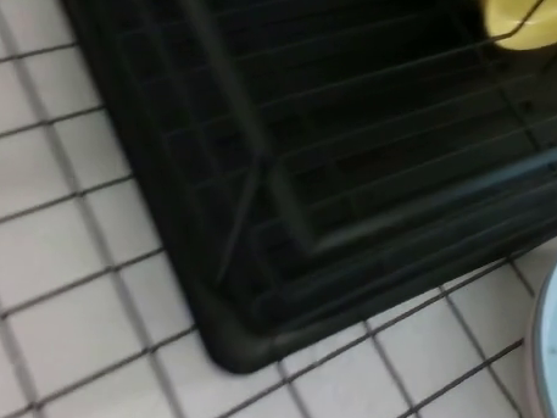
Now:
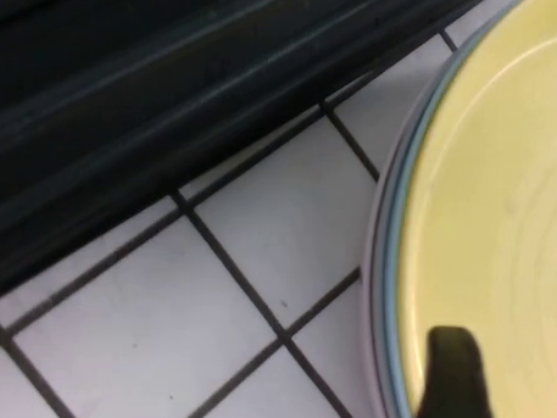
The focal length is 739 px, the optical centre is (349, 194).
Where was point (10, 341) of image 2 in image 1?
[375, 335]
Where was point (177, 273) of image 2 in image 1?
[440, 322]
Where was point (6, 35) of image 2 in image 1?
[378, 211]
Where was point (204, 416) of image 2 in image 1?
[451, 388]
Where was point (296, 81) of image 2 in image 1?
[497, 243]
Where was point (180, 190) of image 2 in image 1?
[442, 286]
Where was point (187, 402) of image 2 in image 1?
[444, 380]
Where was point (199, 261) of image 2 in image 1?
[449, 319]
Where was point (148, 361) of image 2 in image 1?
[428, 357]
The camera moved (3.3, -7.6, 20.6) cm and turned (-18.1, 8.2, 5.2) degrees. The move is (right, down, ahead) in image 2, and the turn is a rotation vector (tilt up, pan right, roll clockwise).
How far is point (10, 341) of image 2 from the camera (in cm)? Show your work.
Same point in image 1: (375, 335)
Lens distortion: small
Corrected for the turn = (375, 335) rotated by (18.1, -8.2, -5.2) degrees = (270, 101)
Parallax in x = 270 - 10 = 260 px
Pixels from centre = 270 - 349 = -79 px
Depth = (focal length · move right - pixels from centre · move ahead) / parallax = (739 · 3.3 - (-79) · 20.6) / 260 = (2438.7 - (-1627.4)) / 260 = 4066.1 / 260 = 15.6 cm
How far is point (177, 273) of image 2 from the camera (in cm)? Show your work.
Same point in image 1: (440, 322)
Lens distortion: small
Corrected for the turn = (440, 322) rotated by (18.1, -8.2, -5.2) degrees = (333, 82)
Parallax in y = 82 - 273 = -191 px
Pixels from centre = 82 - 194 = -112 px
Depth = (focal length · move down - pixels from centre · move ahead) / parallax = (739 · (-7.6) - (-112) · 20.6) / (-191) = (-5616.4 - (-2307.2)) / (-191) = -3309.2 / (-191) = 17.3 cm
